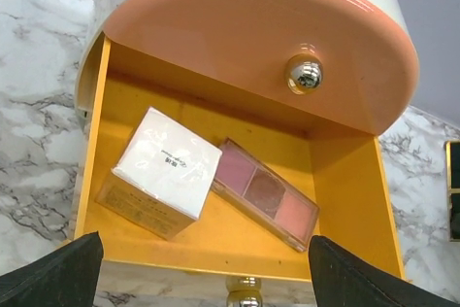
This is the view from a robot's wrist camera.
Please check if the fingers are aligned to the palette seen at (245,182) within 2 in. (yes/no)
no

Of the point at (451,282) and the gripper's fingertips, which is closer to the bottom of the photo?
the point at (451,282)

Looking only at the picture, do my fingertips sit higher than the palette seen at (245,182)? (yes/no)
no

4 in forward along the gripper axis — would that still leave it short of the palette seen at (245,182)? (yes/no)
yes

